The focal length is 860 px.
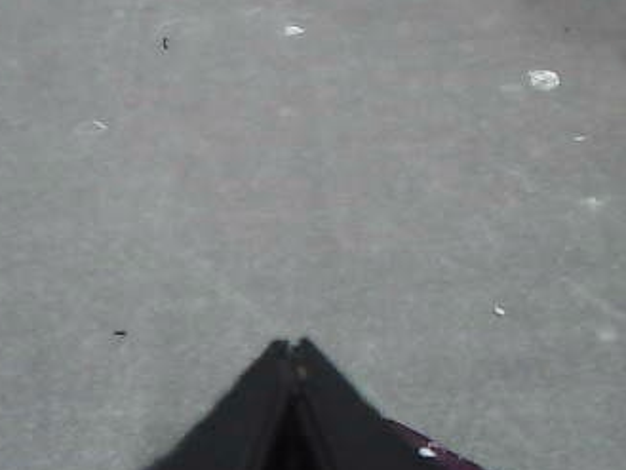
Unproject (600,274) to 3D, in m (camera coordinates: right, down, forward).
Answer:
(0.107, 0.015, 0.326)

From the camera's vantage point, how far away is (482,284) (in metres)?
0.322

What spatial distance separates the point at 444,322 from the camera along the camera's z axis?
0.306m

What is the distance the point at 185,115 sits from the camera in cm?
42.6

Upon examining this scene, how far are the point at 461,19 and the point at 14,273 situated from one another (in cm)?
31.1

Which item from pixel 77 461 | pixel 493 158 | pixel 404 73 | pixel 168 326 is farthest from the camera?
pixel 404 73

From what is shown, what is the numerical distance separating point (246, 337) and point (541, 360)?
9.9 centimetres

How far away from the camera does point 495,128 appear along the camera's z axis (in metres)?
0.412

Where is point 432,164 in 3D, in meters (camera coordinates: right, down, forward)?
(0.054, -0.032, 0.388)

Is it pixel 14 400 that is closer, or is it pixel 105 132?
pixel 14 400

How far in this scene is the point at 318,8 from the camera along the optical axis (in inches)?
20.99

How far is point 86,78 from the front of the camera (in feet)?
1.505

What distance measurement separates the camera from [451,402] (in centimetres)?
27.7

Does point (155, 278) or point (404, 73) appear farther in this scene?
point (404, 73)

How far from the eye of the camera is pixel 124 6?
0.541 metres

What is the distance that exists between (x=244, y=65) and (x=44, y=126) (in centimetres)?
11.4

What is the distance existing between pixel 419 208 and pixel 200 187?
0.095 metres

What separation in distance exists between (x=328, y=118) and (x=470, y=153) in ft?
0.237

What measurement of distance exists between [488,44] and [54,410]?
0.323m

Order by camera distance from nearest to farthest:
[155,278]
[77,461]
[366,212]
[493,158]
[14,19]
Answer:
1. [77,461]
2. [155,278]
3. [366,212]
4. [493,158]
5. [14,19]

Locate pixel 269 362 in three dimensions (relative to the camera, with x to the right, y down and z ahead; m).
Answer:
(-0.006, 0.018, 0.121)

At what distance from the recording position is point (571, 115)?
1.382ft

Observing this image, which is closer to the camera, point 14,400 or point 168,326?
point 14,400
